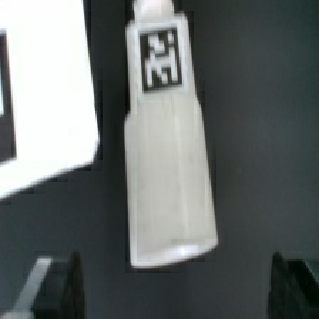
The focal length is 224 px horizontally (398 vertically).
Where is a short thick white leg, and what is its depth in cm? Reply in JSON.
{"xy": [167, 171], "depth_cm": 9.9}
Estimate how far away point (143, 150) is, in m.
0.10
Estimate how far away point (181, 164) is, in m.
0.10
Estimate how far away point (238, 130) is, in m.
0.15
